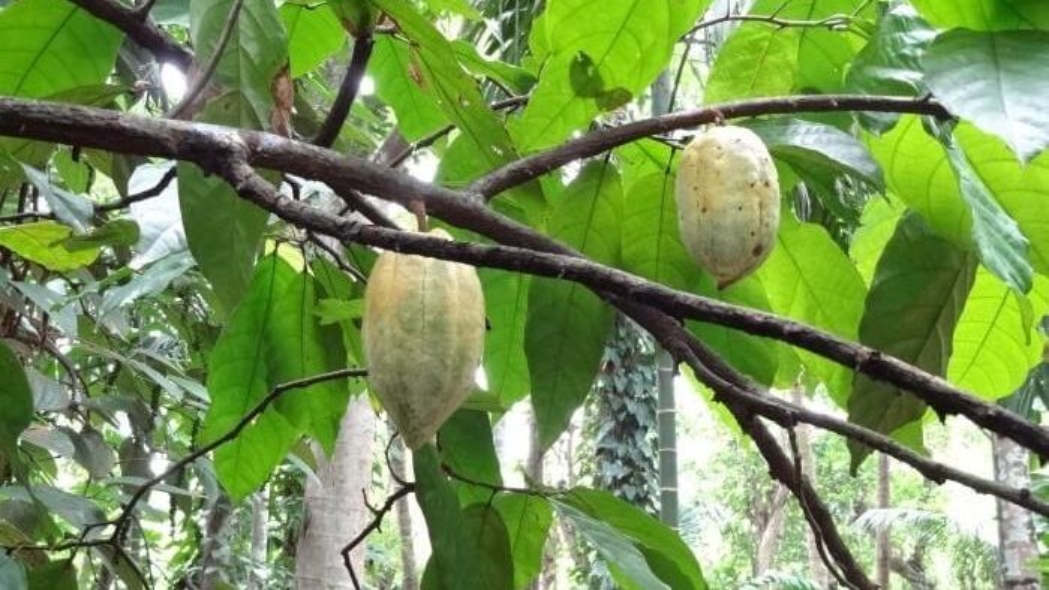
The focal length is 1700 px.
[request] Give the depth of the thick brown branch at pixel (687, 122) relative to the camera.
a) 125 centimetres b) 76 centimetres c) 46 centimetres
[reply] a
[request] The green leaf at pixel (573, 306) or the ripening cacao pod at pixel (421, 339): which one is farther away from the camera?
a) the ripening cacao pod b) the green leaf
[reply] b
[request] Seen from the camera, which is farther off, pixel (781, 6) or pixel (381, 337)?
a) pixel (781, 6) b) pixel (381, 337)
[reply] a
